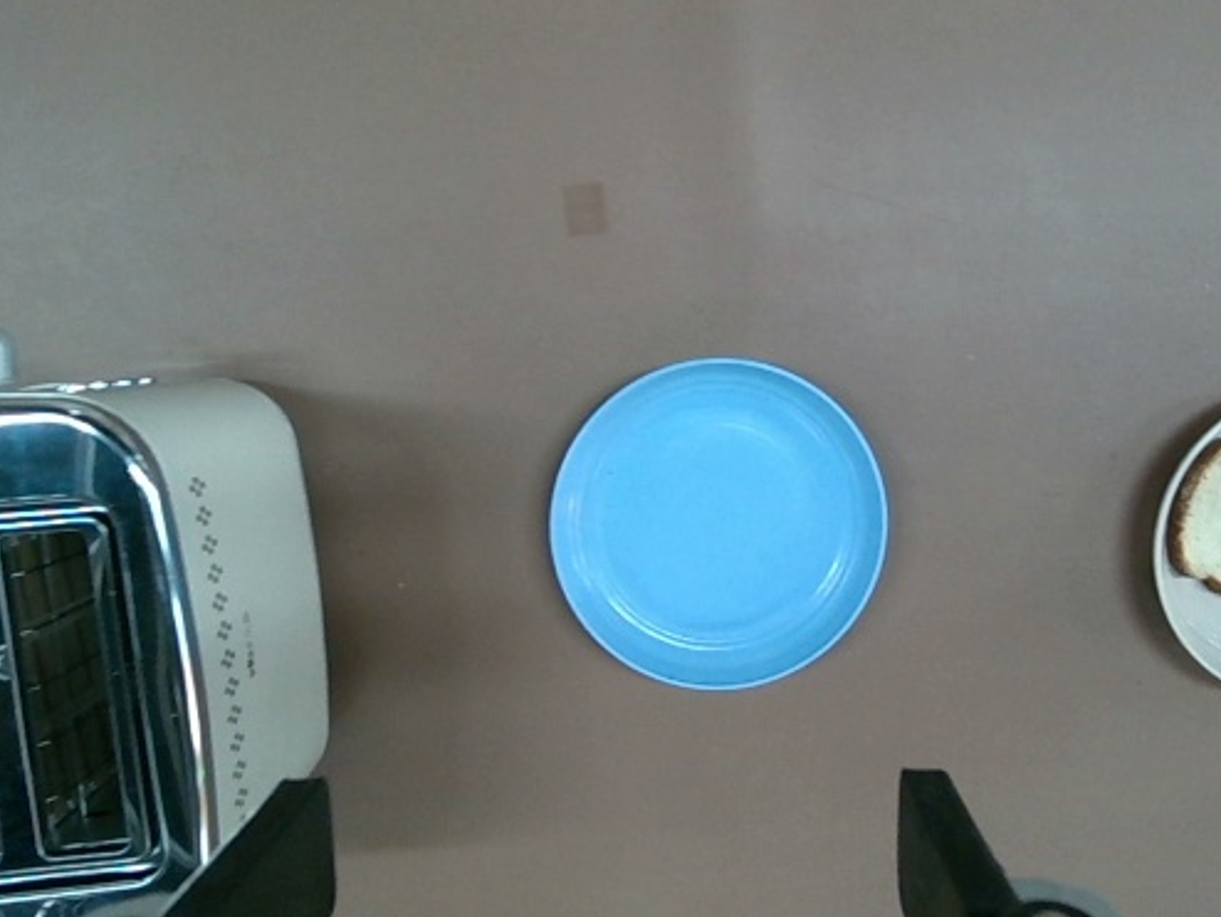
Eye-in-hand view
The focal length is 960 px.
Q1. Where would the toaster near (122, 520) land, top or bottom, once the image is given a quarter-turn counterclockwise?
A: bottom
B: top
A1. A

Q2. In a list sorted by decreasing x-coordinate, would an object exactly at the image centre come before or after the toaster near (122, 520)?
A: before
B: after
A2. A

